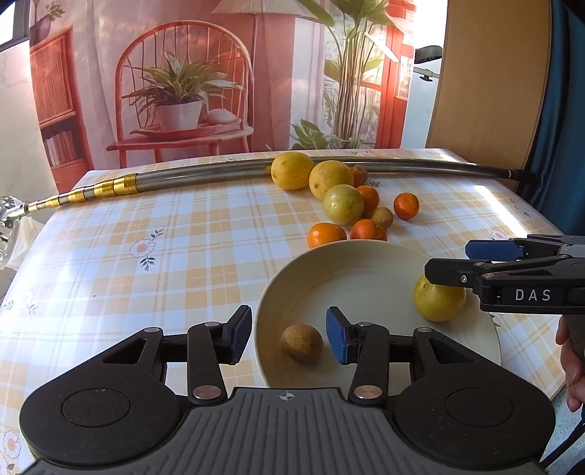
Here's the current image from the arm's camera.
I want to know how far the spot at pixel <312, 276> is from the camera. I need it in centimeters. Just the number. 23.4
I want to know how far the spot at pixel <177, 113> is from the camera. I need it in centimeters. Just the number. 67.8
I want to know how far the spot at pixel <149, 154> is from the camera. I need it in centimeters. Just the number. 74.1
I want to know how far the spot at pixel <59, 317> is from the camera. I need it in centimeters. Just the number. 19.1
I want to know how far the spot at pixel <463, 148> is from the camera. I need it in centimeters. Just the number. 62.9
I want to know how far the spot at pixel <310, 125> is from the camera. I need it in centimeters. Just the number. 78.0
